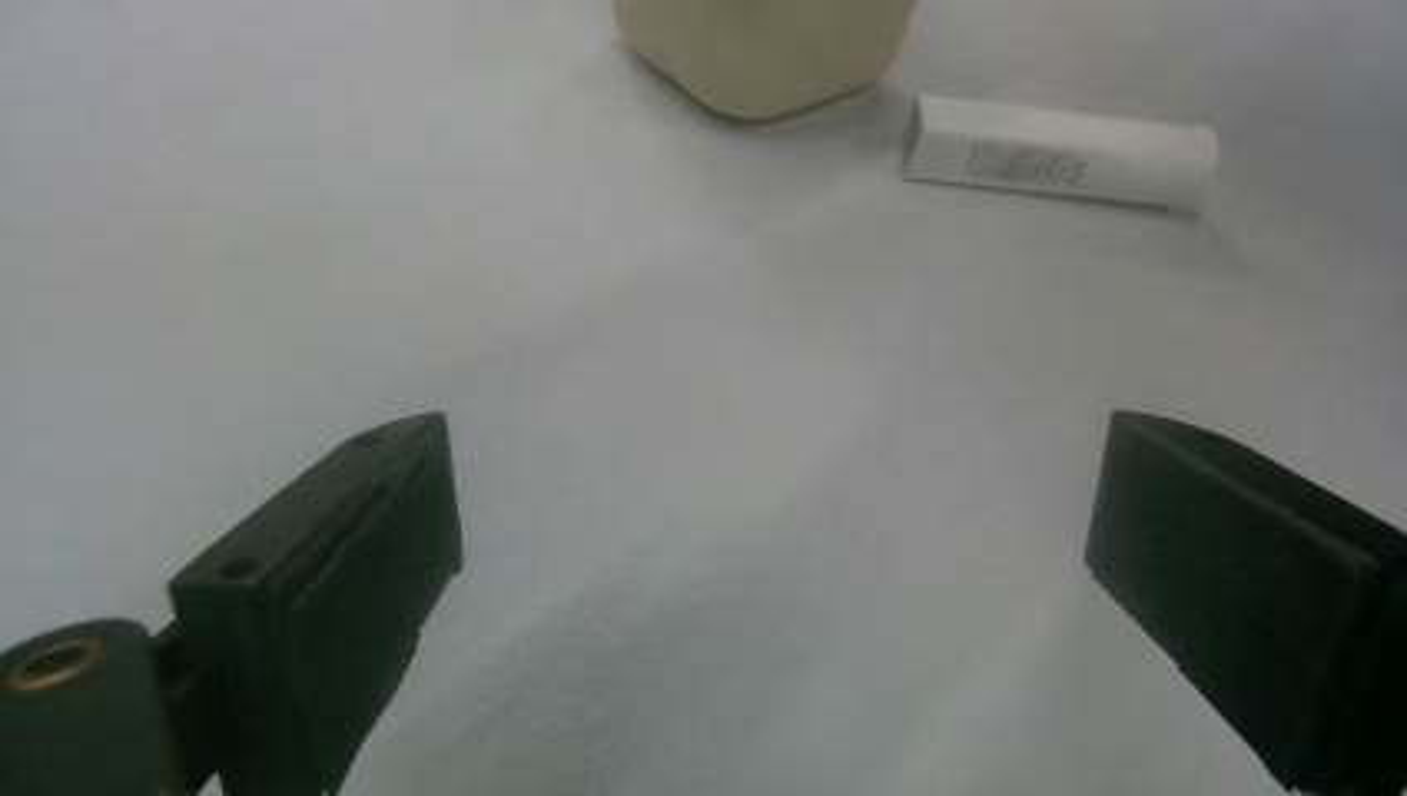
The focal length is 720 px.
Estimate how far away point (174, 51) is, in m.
0.23
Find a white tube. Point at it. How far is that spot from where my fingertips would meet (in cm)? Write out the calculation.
Where the fingertips would meet: pixel (765, 446), depth ≈ 11.4 cm
White tube: pixel (990, 144), depth ≈ 21.2 cm
Ahead = object depth − fingertip depth = 21.2 − 11.4 = 9.8 cm
Right of the fingertips ≈ 7.5 cm
Down from the fingertips ≈ -8.3 cm
Distance = √(ahead² + right² + down²) = √(9.8² + 7.5² + (-8.3)²) = 14.9 cm
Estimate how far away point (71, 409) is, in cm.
14.9
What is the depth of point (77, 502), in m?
0.14
